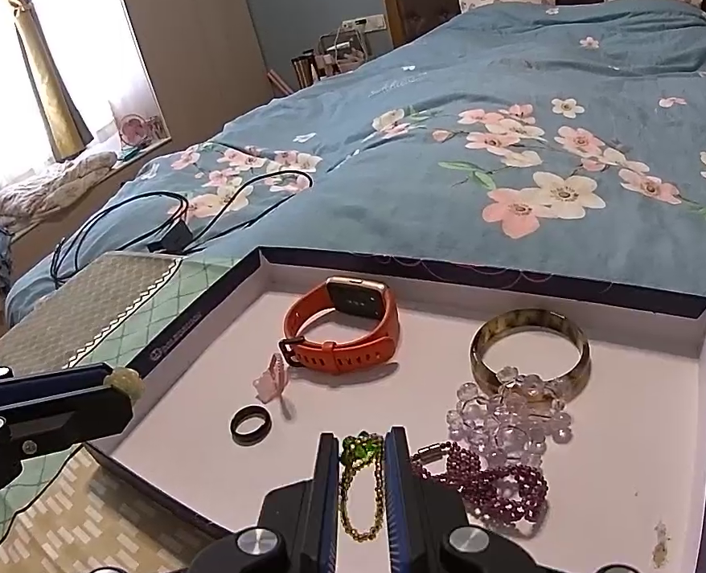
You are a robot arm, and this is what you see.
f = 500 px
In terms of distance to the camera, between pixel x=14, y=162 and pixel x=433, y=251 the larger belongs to pixel x=14, y=162.
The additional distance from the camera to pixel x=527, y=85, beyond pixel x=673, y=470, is 69.5 centimeters.
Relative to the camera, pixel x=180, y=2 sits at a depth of 223.6 centimeters.
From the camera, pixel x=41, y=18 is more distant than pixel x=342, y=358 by 163.5 centimeters.
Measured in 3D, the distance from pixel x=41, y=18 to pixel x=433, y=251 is 258.0 centimeters.
